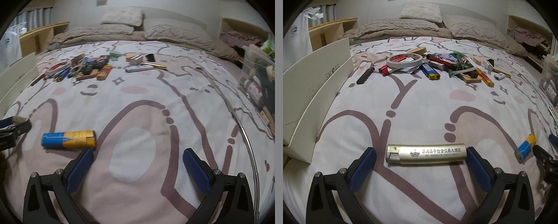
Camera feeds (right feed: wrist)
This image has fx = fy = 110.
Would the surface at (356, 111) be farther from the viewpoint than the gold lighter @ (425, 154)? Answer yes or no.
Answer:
yes
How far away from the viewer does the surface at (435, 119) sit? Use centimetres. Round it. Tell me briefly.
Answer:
The surface at (435, 119) is at a depth of 13 centimetres.
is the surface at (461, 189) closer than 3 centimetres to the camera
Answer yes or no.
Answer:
no
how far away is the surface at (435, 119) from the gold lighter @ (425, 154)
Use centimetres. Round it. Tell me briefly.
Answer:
Straight-line distance, the gold lighter @ (425, 154) to the surface at (435, 119): 5 centimetres.
